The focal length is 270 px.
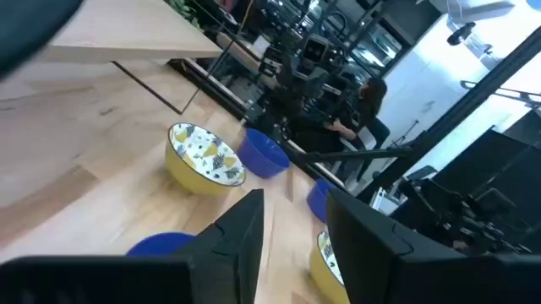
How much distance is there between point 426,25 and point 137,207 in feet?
13.19

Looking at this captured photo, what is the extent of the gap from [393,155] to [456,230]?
307mm

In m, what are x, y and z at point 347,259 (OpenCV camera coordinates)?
(0.023, 0.032, 0.085)

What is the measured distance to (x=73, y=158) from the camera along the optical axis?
28.9 centimetres

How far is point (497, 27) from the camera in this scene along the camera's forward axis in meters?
3.08

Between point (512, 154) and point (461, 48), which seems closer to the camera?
point (512, 154)

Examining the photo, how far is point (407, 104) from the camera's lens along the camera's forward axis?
3.91 m

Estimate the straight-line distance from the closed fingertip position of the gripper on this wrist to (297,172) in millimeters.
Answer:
632

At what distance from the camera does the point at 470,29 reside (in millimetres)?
3201

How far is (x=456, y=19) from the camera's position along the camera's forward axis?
3.04 metres

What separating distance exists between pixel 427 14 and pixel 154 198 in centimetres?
399.5

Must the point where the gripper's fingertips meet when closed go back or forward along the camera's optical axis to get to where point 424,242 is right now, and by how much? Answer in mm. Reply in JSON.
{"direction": "back", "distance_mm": 46}

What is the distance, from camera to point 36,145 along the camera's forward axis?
0.27 metres

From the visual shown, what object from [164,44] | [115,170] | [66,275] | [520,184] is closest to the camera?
[66,275]

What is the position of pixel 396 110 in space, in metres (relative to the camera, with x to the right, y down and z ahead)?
(1.813, -0.652, 3.972)

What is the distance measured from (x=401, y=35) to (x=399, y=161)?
3291 mm

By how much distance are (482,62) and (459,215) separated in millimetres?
3681

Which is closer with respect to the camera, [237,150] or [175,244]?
[175,244]

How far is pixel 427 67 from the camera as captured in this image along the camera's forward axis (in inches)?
145.79

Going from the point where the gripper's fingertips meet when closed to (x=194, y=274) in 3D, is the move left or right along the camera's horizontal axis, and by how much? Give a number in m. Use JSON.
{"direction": "left", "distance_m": 0.020}

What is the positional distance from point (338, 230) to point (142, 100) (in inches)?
18.80

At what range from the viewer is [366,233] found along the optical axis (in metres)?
0.07

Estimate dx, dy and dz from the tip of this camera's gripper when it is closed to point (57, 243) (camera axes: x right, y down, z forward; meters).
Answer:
(-0.182, 0.052, 0.107)

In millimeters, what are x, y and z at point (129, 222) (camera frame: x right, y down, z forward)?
(-144, 68, 275)

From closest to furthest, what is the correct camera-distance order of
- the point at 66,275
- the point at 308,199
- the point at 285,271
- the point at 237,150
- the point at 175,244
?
the point at 66,275, the point at 175,244, the point at 285,271, the point at 237,150, the point at 308,199

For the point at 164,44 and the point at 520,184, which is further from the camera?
the point at 520,184

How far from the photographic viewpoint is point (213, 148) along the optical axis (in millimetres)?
418
